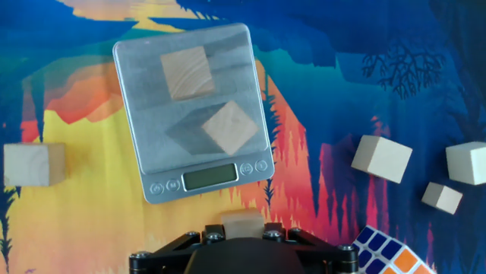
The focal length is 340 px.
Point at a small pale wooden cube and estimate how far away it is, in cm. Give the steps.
Location: (34, 160)
Endpoints: (34, 143), (34, 186)
Size in pixels = 186 − 143 = 43 px
Actual size ≈ 2.9 cm
Depth = focal length × actual size ÷ size in pixels = 340 × 2.9 ÷ 43 = 22.9 cm
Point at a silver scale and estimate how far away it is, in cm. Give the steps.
Location: (186, 167)
Endpoints: (179, 32), (209, 191)
Size in pixels = √((209 − 179)² + (191 − 32)²) = 162 px
Actual size ≈ 12.6 cm
Depth = focal length × actual size ÷ size in pixels = 340 × 12.6 ÷ 162 = 26.4 cm
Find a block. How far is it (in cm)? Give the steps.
Location: (382, 156)
Endpoints: (375, 175), (388, 139)
Size in pixels = √((388 − 375)² + (175 − 139)²) = 38 px
Actual size ≈ 3.1 cm
Depth = focal length × actual size ÷ size in pixels = 340 × 3.1 ÷ 38 = 27.7 cm
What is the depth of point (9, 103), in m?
0.262
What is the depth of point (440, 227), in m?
0.321
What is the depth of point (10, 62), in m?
0.260
